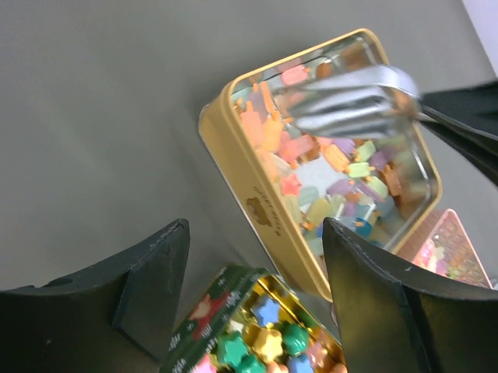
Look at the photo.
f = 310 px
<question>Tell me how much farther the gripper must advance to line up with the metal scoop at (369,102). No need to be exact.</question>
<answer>10 cm.</answer>
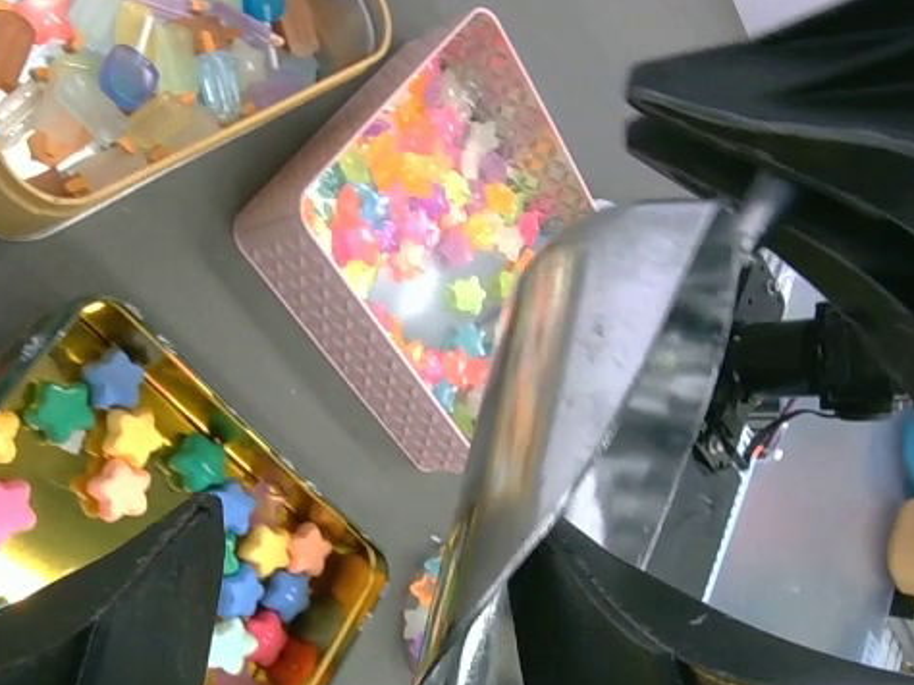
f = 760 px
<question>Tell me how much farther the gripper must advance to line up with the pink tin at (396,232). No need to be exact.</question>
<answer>23 cm.</answer>
